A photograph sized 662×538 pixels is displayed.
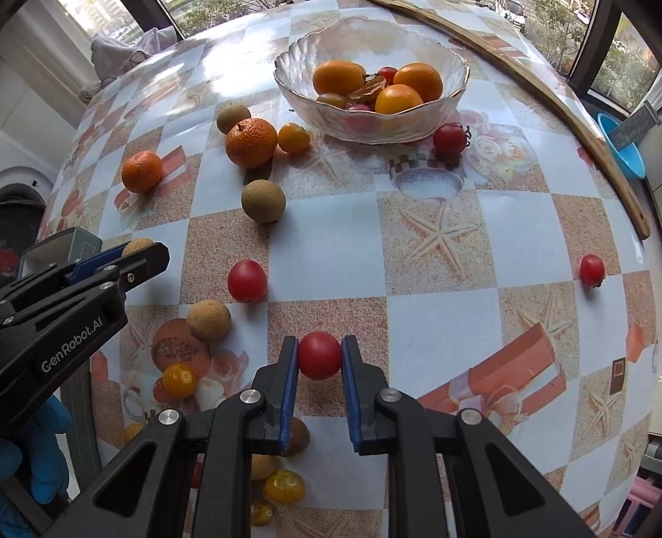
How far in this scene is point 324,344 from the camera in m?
0.109

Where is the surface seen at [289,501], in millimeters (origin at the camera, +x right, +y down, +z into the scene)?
(-20, 123, 101)

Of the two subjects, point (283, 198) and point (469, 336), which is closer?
point (469, 336)

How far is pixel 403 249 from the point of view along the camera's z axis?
14.6 cm

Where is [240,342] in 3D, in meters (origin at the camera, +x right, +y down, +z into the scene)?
(-0.052, 0.042, 0.145)

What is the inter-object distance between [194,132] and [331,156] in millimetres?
139

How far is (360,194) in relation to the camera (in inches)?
6.25

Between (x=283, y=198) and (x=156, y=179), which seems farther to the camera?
(x=156, y=179)

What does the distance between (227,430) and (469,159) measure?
0.195 m

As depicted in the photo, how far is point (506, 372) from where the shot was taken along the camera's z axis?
11.8 centimetres

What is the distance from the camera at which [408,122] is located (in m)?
0.126

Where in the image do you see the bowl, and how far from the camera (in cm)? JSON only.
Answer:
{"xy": [412, 123], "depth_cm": 12.7}

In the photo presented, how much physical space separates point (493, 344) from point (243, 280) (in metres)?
0.140

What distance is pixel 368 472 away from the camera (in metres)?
0.115

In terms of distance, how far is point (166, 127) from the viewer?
0.705ft

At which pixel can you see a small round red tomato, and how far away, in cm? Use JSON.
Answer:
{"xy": [319, 356], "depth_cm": 10.6}

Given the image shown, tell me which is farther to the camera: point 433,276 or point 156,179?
point 156,179

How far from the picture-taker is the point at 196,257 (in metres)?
0.165

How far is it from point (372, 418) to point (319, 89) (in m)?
0.197
